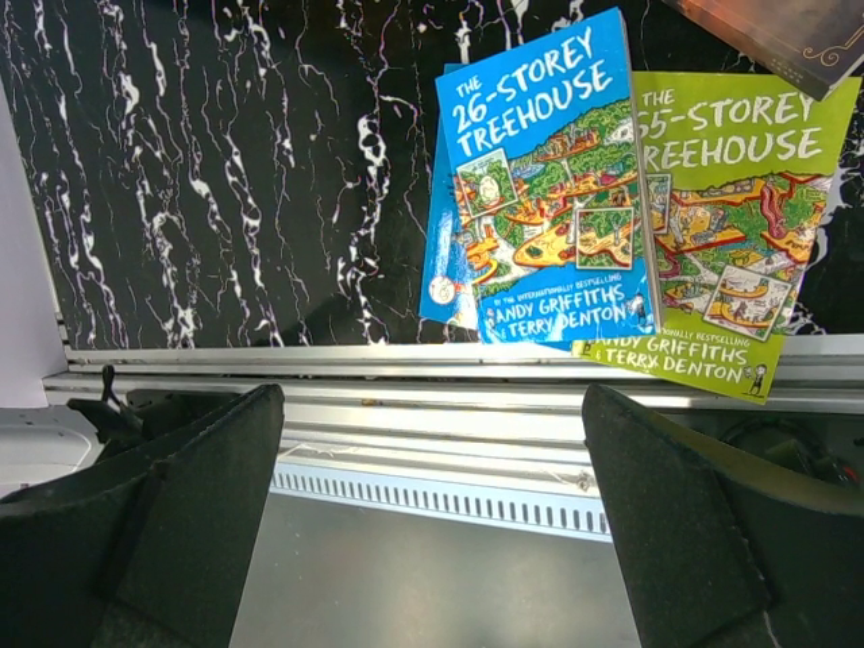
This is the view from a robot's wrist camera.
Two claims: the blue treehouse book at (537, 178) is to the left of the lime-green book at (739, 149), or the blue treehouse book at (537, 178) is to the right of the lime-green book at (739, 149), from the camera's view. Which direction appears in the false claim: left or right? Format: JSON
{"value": "right"}

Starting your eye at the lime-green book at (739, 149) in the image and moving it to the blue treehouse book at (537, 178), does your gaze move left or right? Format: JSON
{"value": "left"}

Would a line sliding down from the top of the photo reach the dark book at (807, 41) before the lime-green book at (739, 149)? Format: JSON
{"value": "yes"}

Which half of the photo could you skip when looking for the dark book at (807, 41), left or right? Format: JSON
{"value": "left"}

